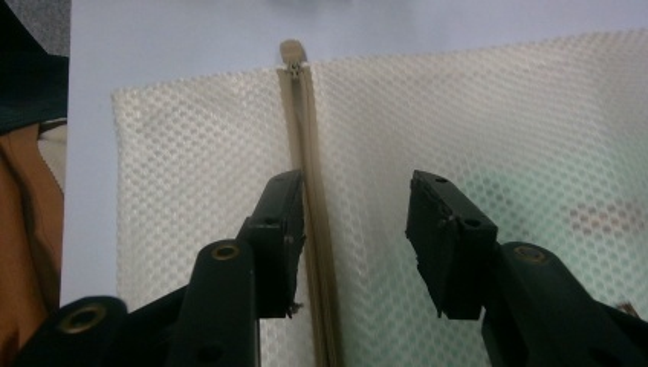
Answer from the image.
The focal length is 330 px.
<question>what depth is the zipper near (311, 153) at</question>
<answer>15 centimetres</answer>
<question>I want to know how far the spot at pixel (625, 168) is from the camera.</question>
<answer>15 centimetres</answer>
